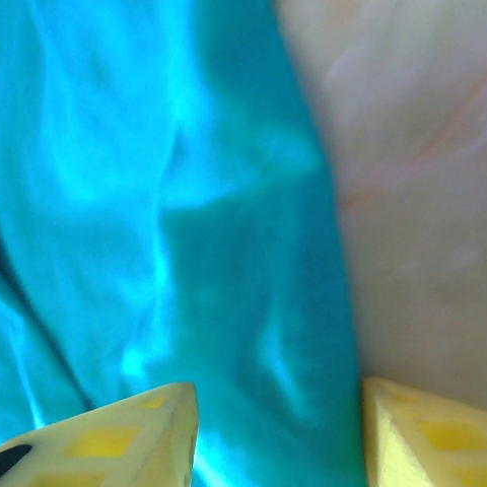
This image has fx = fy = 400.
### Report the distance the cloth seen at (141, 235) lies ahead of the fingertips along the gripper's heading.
About 3.9 centimeters.

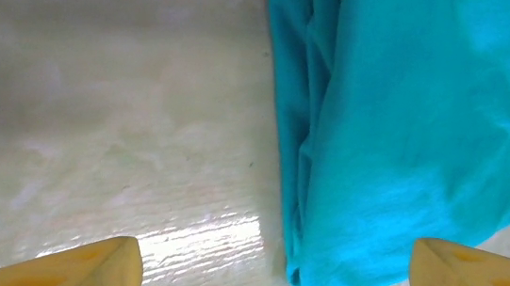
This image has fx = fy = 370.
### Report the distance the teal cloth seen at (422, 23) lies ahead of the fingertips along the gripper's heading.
About 8.7 centimeters.

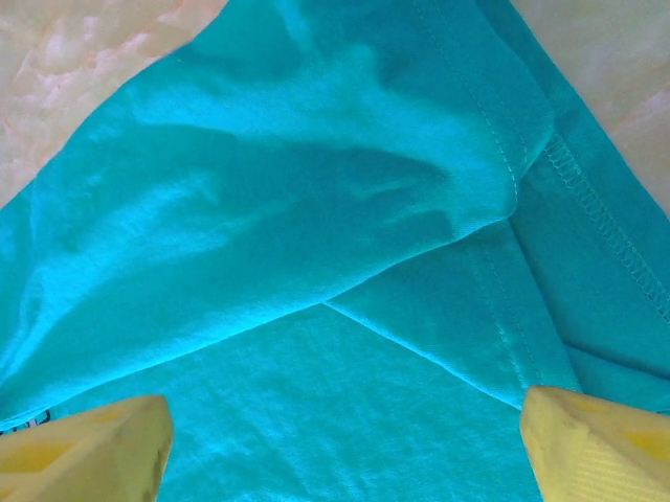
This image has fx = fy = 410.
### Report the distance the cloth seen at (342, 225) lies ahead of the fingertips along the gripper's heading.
About 7.3 centimeters.

